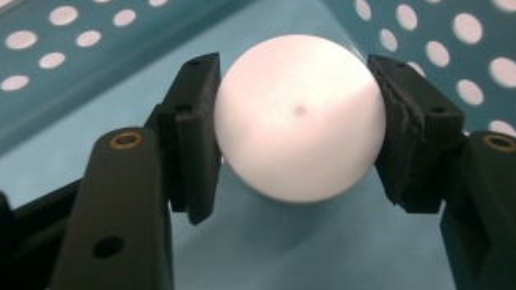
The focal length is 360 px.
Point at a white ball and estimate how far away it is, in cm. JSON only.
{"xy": [300, 118], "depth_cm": 7.6}
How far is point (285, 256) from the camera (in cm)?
13.0
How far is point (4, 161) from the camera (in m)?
0.142
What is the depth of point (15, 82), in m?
0.125
